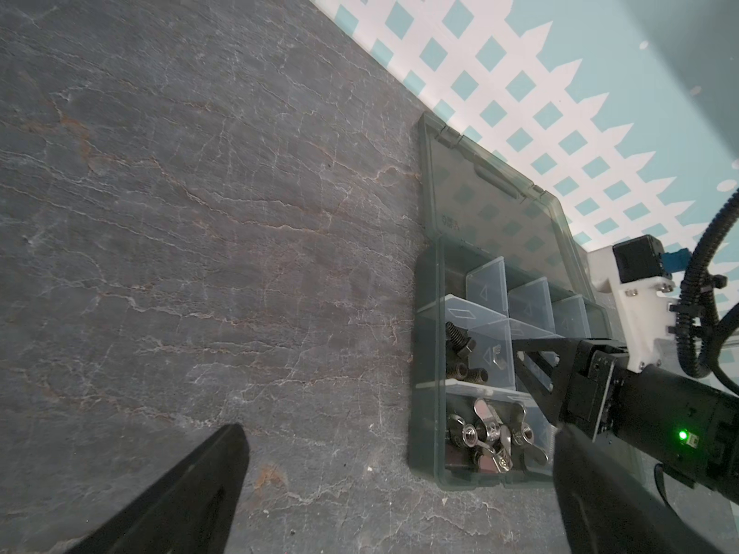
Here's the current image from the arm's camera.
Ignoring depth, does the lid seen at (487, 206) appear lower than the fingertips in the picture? No.
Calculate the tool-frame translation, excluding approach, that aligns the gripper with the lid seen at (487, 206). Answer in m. The sideways and vertical offset from the gripper's axis to the lid seen at (487, 206) is 0.136 meters right and 0.038 meters down.
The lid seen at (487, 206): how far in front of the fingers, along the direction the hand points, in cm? Approximately 37.0 centimeters.
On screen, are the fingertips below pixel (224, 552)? No.
